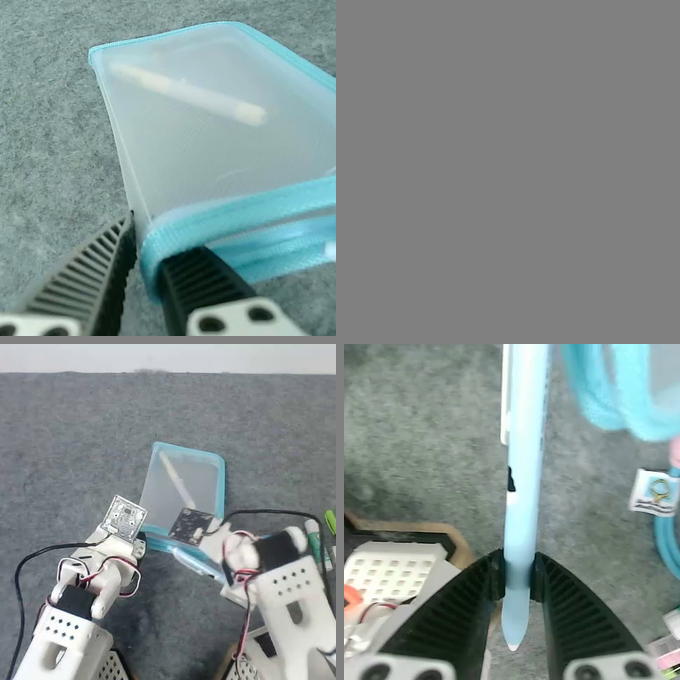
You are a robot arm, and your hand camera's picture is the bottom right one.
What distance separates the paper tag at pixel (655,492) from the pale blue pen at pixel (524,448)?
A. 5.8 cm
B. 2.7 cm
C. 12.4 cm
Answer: C
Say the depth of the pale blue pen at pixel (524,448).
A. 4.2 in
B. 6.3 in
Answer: A
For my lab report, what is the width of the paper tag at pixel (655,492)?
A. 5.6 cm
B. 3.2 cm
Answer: B
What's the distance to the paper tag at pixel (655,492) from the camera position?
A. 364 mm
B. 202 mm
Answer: B
